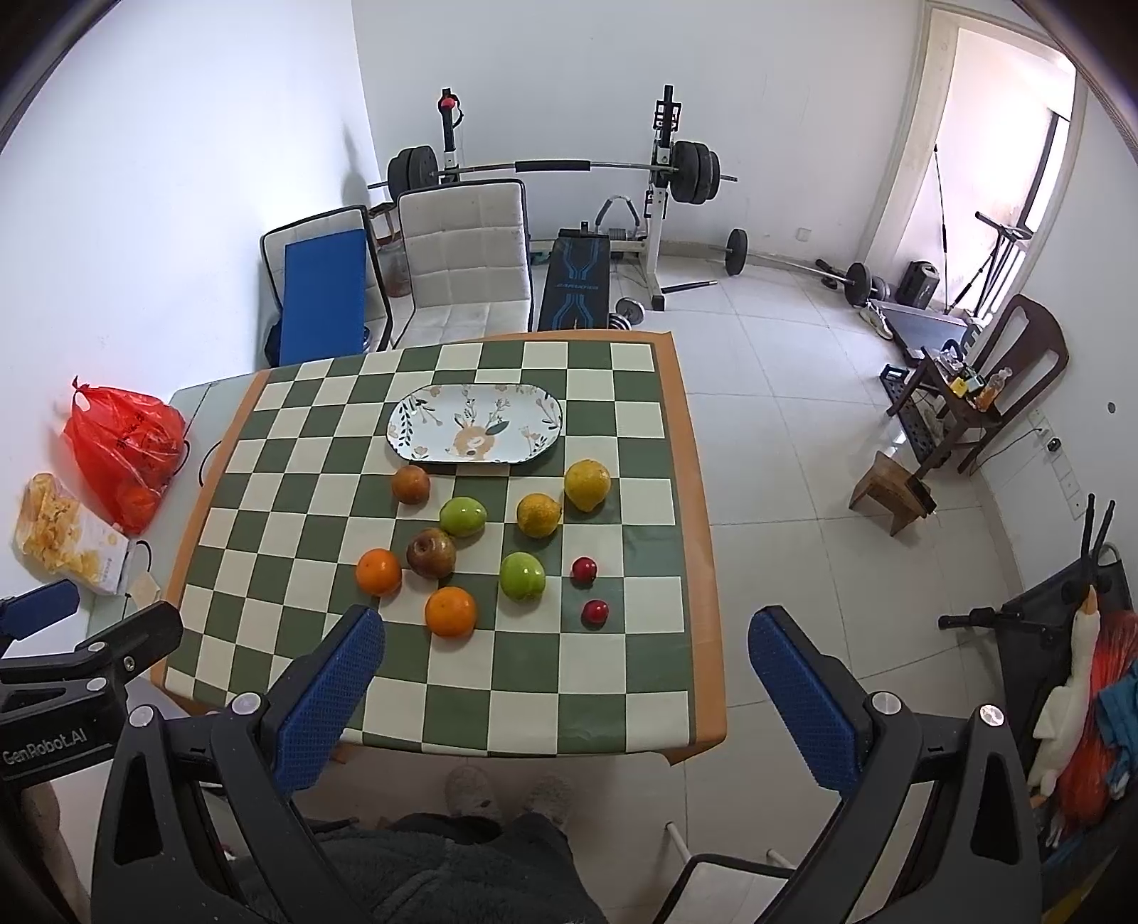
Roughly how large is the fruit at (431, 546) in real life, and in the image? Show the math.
True size ≈ 6.5 cm
Edge pixels: (428, 577), (434, 527)
Size in the image = √((434 - 428)² + (577 - 527)²) = 50 px
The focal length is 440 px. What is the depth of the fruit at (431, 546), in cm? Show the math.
Distance = focal length × true size / size in the image = 440 × 6.5 / 50 = 57.2 cm
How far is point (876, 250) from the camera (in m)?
2.065
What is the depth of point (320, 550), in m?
0.580
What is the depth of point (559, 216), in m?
2.166
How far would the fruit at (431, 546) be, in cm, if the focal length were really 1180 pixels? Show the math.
Distance = focal length × true size / size in the image = 1180 × 6.5 / 50 = 153.4 cm
